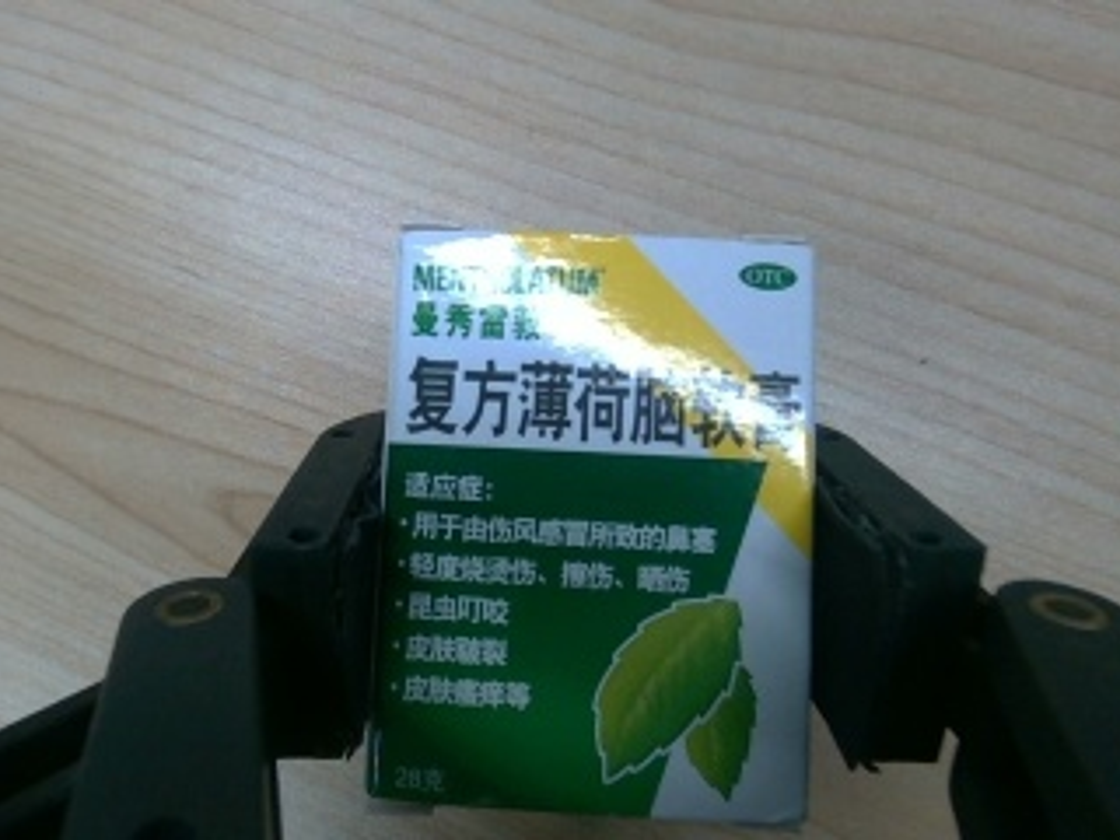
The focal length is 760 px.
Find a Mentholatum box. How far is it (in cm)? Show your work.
Pixel: (600, 467)
Edges: (386, 511), (809, 534)
Size in pixels = √((809 − 386)² + (534 − 511)²) = 424 px
Real size ≈ 4.5 cm
Distance = focal length × real size ÷ size in pixels = 760 × 4.5 ÷ 424 = 8.1 cm
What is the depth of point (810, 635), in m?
0.081
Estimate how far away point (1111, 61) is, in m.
0.131
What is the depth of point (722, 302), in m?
0.083
